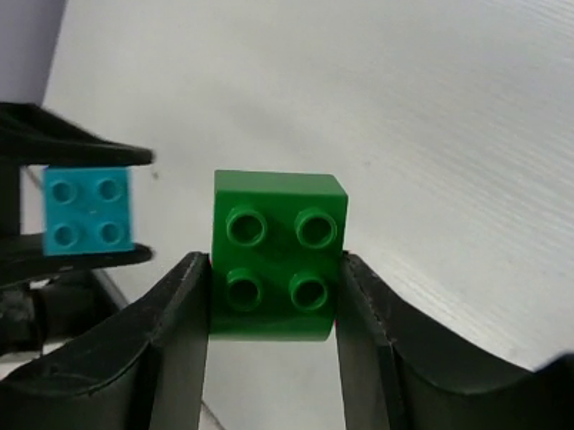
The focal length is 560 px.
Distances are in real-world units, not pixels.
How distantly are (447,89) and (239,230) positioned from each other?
0.797 ft

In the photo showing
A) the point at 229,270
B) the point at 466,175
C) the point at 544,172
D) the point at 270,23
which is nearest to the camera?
the point at 229,270

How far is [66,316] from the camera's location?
0.58 metres

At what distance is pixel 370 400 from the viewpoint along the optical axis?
91 mm

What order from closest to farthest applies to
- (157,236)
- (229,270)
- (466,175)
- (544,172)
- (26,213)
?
(229,270) < (544,172) < (466,175) < (157,236) < (26,213)

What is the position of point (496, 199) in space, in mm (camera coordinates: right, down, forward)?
(116, -9, 314)

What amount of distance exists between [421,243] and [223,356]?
215 mm

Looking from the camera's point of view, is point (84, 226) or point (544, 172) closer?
point (84, 226)

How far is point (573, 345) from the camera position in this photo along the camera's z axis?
288 mm

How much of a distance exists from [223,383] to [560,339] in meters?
0.28

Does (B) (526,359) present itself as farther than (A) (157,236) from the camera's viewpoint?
No

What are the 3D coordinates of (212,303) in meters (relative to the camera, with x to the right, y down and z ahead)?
(-0.017, 0.020, 0.130)

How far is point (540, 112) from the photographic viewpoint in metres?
0.30

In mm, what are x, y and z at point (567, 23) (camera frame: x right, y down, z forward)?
(144, -98, 285)

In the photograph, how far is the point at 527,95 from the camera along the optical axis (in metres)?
0.30

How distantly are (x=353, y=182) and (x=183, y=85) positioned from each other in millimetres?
214

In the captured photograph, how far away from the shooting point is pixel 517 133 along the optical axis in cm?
30.5

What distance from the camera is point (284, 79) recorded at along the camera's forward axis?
423 mm

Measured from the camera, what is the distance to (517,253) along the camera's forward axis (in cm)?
30.7

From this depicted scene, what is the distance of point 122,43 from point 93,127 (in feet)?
0.34

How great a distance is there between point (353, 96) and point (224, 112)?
0.14m

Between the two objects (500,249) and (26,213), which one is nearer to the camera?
(500,249)

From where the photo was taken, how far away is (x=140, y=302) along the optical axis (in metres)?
0.11
